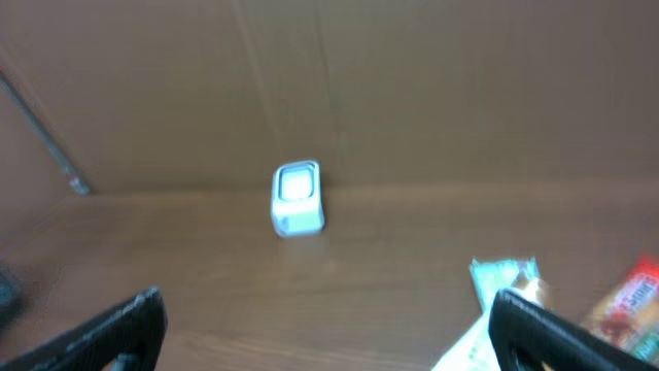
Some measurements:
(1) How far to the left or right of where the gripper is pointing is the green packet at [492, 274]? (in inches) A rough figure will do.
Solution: 9 inches to the right
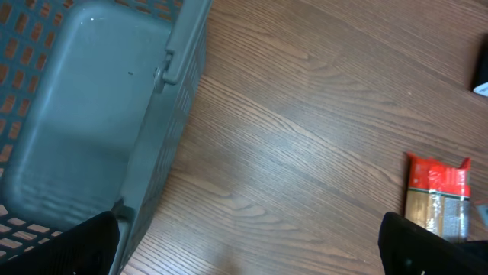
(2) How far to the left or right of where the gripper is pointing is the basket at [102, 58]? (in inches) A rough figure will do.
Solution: 9 inches to the left
